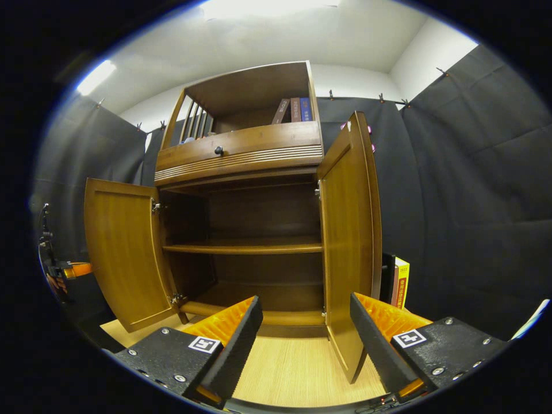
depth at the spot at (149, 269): 45.6 cm.
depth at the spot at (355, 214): 19.6 cm.
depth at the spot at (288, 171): 45.4 cm.
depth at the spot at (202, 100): 74.2 cm.
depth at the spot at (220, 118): 92.6 cm.
